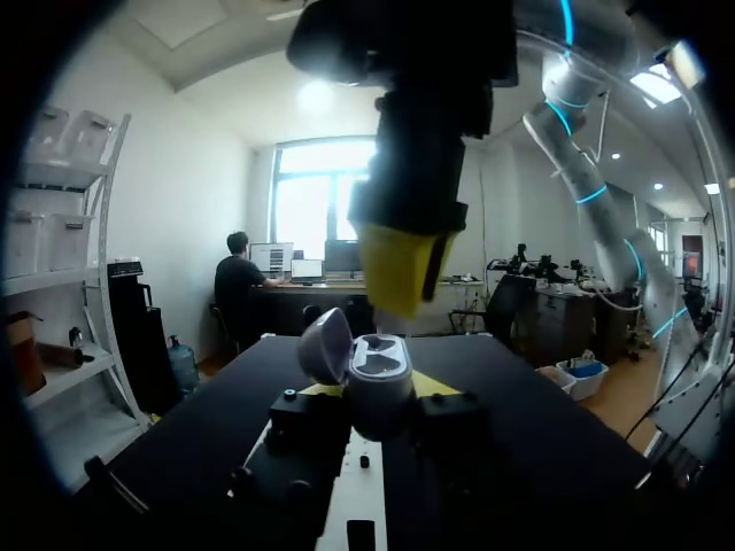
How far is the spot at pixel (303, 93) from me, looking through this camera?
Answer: around 1.76 metres
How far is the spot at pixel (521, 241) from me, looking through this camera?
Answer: around 2.72 metres
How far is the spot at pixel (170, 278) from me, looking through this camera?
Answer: around 1.49 metres
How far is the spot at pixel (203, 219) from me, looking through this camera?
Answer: around 1.93 metres
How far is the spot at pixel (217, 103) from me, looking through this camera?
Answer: around 1.54 metres
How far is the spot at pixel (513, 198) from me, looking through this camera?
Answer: around 2.70 metres
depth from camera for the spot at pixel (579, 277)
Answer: around 1.83 metres
